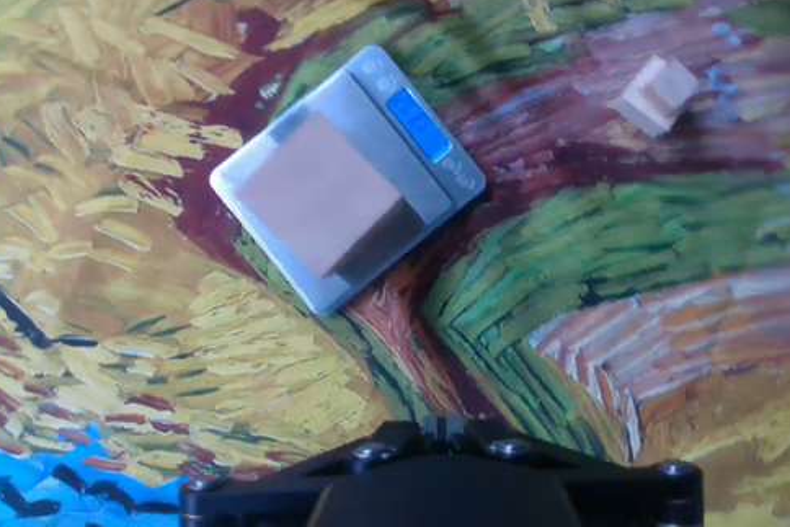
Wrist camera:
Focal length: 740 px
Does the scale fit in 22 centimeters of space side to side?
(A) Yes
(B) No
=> (A)
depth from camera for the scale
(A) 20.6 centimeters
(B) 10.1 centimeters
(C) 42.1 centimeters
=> (C)
